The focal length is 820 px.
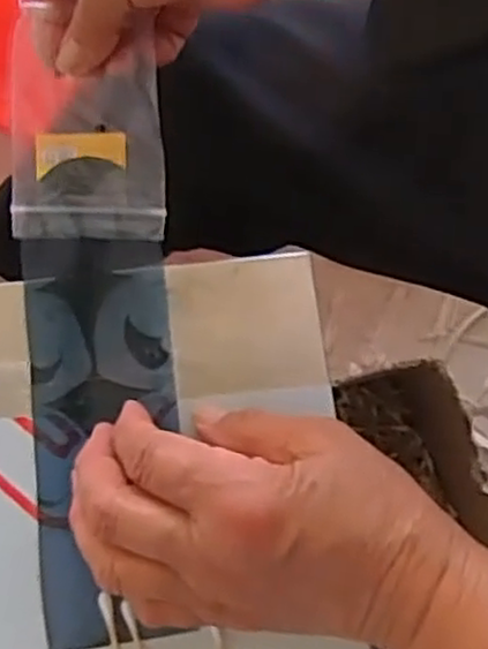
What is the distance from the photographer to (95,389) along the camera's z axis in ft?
1.140

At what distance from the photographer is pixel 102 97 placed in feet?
1.121

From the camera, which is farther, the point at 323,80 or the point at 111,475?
the point at 323,80

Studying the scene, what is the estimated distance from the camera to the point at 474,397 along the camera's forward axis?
2.607 ft

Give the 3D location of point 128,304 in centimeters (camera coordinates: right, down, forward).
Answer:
(-5.0, -0.9, 35.5)

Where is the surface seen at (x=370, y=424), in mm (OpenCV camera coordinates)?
(113, 88, 768)

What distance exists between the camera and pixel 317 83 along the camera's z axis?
0.370 meters

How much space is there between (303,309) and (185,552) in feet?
0.382

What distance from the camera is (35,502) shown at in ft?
1.119

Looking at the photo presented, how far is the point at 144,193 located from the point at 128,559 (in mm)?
149

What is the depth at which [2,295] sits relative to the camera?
13.85 inches

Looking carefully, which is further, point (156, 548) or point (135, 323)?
point (135, 323)

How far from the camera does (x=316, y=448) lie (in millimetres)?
304

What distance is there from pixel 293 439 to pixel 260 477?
0.028m

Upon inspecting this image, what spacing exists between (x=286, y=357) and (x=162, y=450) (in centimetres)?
7.9

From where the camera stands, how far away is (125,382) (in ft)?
1.147

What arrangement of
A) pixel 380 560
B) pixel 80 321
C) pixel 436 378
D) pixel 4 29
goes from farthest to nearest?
1. pixel 4 29
2. pixel 436 378
3. pixel 80 321
4. pixel 380 560

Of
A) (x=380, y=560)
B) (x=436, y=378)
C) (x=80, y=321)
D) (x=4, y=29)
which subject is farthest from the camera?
(x=4, y=29)

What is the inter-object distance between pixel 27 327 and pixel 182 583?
124 millimetres

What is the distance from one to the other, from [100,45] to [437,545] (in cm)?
22.8

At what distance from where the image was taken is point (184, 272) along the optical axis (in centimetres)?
35.8

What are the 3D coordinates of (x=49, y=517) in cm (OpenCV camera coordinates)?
(-7.9, 7.6, 34.1)

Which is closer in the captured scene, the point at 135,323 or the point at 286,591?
the point at 286,591
